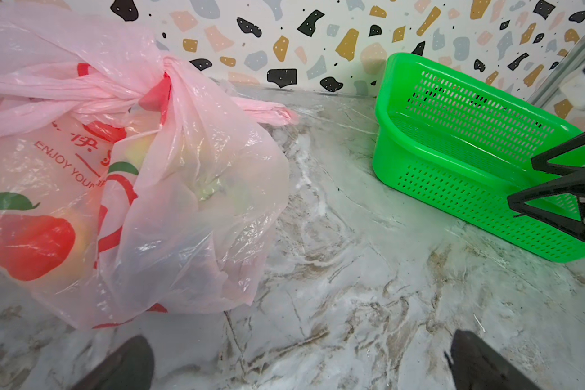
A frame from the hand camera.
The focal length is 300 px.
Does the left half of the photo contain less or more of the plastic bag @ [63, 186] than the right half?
more
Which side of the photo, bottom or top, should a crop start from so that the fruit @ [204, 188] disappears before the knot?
bottom
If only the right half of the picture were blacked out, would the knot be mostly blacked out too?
no
